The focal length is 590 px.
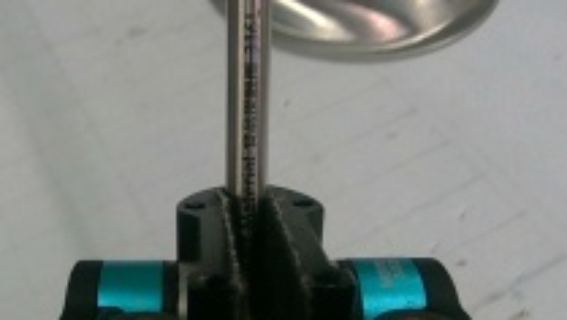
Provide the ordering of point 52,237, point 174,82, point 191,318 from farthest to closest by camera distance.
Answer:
point 174,82
point 52,237
point 191,318

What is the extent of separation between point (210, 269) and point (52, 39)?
0.747ft

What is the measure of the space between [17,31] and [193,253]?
0.748 feet

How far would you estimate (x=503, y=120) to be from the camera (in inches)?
9.94

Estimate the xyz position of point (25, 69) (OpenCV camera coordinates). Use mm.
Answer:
(-118, -42, 261)

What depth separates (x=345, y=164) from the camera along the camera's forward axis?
0.235m

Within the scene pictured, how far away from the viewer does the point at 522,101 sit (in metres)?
0.259

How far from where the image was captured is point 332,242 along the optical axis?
0.212 m

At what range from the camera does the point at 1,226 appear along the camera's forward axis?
208 millimetres

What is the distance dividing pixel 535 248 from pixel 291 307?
15.8 cm

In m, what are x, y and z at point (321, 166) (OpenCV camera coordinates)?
(0.014, 0.003, 0.233)

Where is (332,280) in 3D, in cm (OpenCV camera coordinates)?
(0.6, 1.6, 7.9)

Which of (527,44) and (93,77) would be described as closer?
(93,77)

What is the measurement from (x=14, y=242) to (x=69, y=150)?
46 mm

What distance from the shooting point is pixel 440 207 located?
0.225 metres

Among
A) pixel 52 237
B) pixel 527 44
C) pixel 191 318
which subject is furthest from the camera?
pixel 527 44

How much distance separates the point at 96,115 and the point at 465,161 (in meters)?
0.149

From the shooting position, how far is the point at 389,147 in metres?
0.241

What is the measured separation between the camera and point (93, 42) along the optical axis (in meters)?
0.273

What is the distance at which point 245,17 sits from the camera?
100 mm

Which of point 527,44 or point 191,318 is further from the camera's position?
point 527,44

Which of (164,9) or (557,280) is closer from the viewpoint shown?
(557,280)

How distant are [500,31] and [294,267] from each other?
0.773ft
